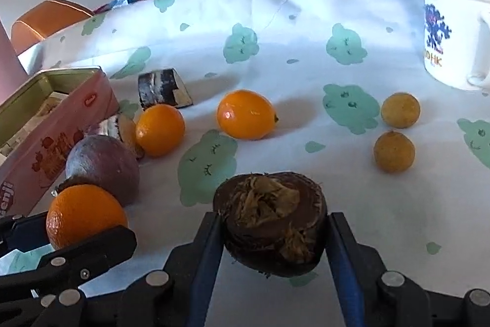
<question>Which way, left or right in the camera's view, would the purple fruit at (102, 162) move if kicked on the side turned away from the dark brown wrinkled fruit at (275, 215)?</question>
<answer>Right.</answer>
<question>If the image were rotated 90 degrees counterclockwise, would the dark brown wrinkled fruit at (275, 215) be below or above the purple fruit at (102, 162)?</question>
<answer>Above.</answer>
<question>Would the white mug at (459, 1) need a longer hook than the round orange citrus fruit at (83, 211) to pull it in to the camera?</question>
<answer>Yes.</answer>
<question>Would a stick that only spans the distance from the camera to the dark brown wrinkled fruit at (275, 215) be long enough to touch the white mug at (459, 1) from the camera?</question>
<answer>No.</answer>
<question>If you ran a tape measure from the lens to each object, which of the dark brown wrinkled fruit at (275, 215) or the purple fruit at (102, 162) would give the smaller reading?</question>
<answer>The dark brown wrinkled fruit.</answer>
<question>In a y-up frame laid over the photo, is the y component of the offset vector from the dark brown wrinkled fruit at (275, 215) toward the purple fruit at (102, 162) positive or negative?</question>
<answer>Positive.</answer>
